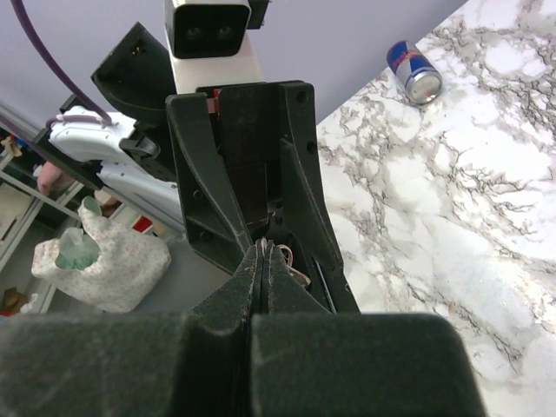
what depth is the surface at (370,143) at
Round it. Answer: 0.57 m.
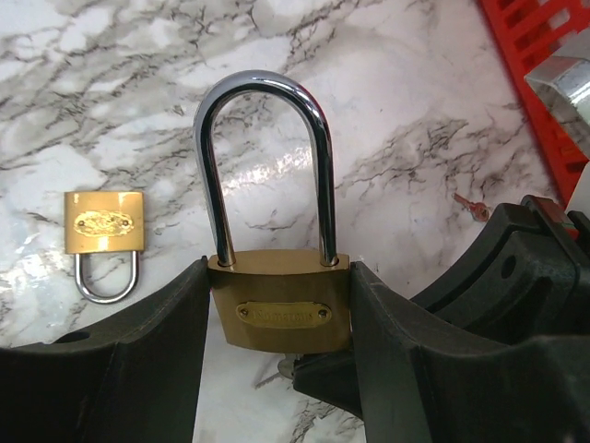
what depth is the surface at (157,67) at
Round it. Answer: 0.20 m.
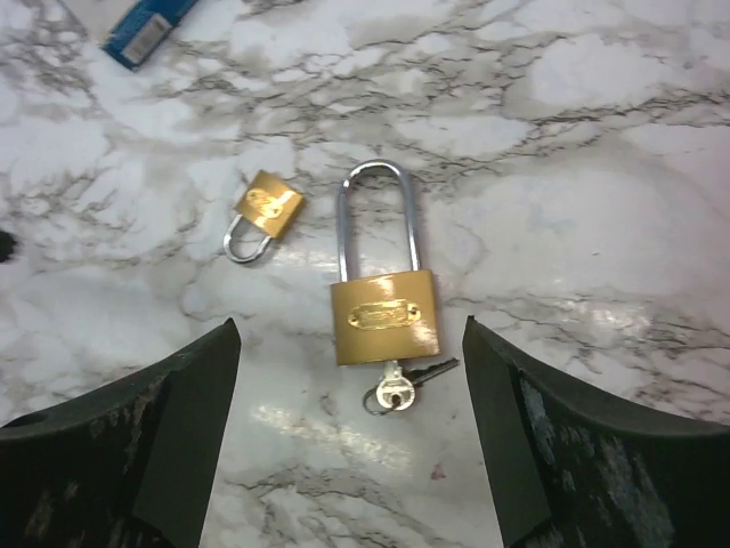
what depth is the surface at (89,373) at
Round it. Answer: 0.31 m.
